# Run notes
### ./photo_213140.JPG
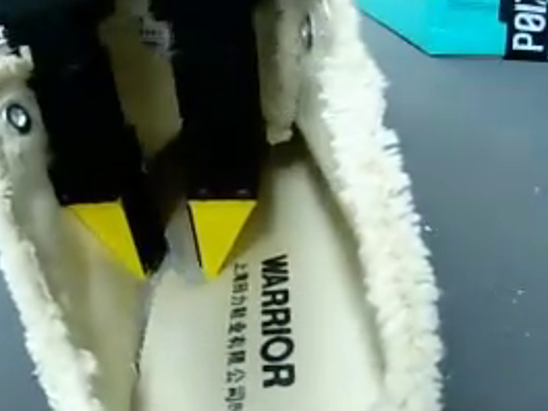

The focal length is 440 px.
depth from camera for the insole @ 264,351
10.2 cm
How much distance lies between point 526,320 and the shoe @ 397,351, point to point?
9.0 cm
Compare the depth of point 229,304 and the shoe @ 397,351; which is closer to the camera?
The shoe @ 397,351
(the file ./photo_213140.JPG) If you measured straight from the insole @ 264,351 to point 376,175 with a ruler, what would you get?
5.0 cm
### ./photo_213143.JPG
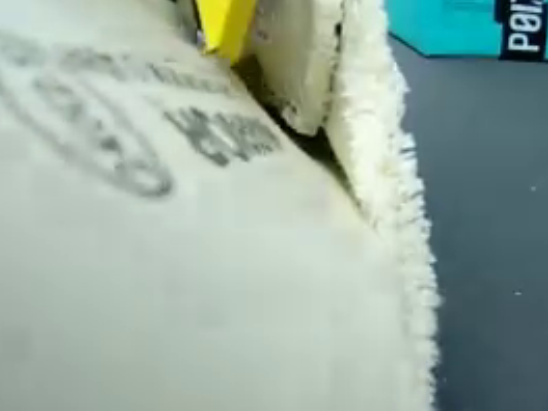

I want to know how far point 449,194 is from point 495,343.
8.9 cm
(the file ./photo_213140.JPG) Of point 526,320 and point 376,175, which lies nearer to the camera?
Point 376,175
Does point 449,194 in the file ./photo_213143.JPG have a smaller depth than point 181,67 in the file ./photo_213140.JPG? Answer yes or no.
No
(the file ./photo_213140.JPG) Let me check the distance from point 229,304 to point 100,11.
8.7 cm
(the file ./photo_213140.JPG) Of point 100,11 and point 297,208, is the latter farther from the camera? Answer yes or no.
Yes
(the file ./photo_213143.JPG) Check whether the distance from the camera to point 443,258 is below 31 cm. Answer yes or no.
Yes
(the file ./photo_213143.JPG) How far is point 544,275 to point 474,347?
5.1 cm
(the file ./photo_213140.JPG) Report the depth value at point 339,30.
9.5 cm
